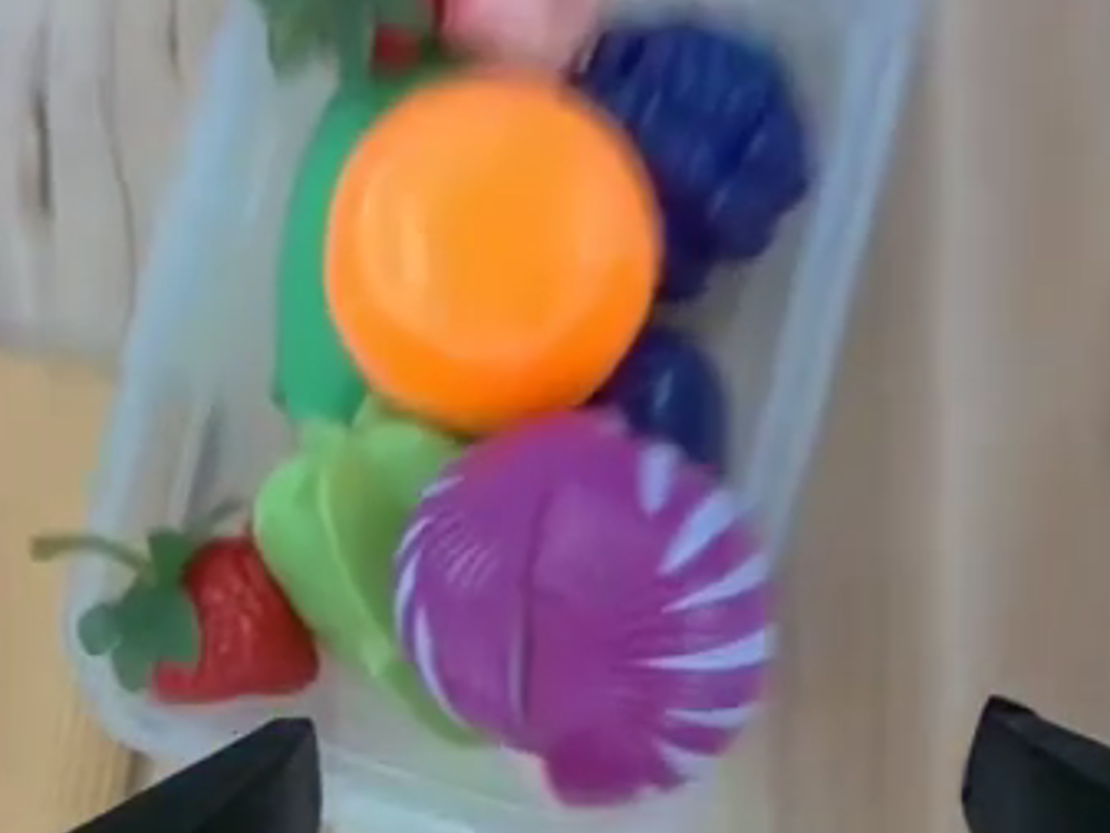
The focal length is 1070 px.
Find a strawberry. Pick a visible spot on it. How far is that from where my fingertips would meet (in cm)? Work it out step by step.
Where the fingertips would meet: at (637, 761), depth ≈ 11.0 cm
Strawberry: at (202, 633), depth ≈ 18.6 cm
Forward = object depth - fingertip depth = 18.6 - 11.0 = 7.6 cm
Right of the fingertips ≈ -6.9 cm
Down from the fingertips ≈ -0.9 cm
Total distance = sqrt(forward^2 + right^2 + down^2) = sqrt(7.6^2 + (-6.9)^2 + (-0.9)^2) = 10.3 cm
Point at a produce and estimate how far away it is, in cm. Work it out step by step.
Location: (581, 567)
Edges: (442, 482), (739, 723)
Size in pixels = sqrt((739 - 442)^2 + (723 - 482)^2) = 382 px
Physical size ≈ 5.2 cm
Distance from the camera = focal length * physical size / size in pixels = 1070 * 5.2 / 382 = 14.6 cm
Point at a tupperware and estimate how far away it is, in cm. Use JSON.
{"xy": [449, 798], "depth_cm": 23.6}
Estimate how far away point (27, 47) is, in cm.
26.5
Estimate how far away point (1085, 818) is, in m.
0.09
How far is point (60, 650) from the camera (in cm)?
23.9
